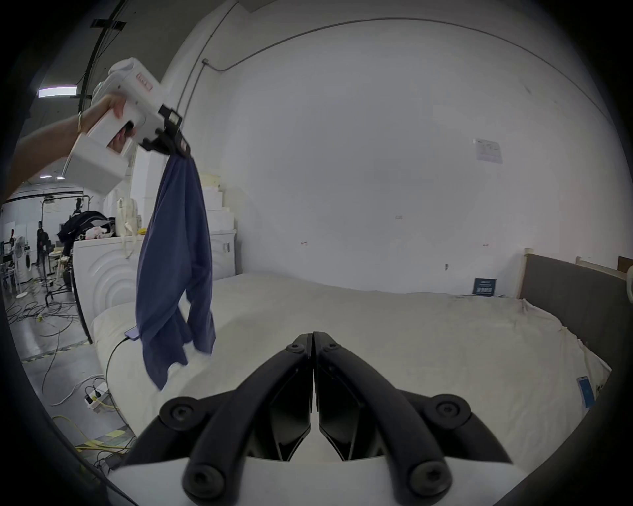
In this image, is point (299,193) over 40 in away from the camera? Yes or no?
yes
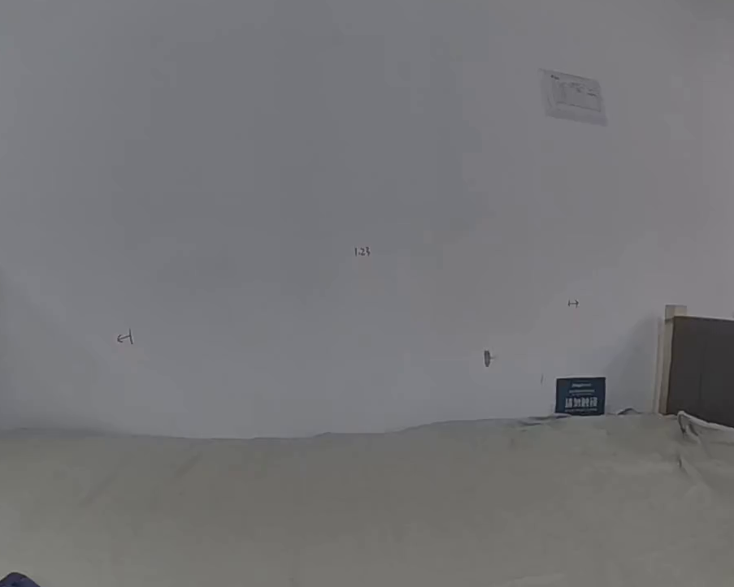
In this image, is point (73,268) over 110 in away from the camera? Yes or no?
no
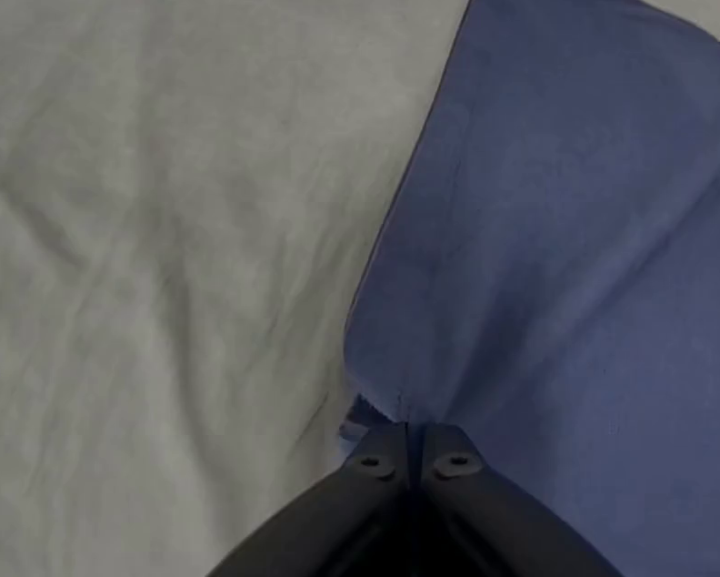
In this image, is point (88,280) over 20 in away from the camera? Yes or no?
no
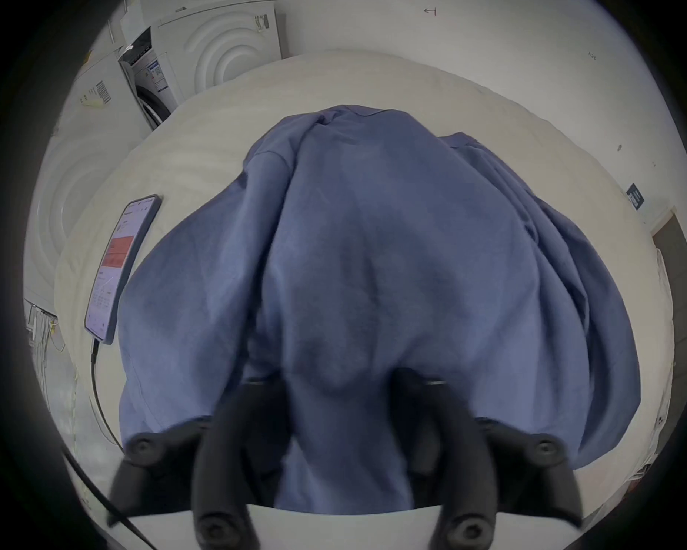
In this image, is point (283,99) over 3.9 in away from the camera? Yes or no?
yes
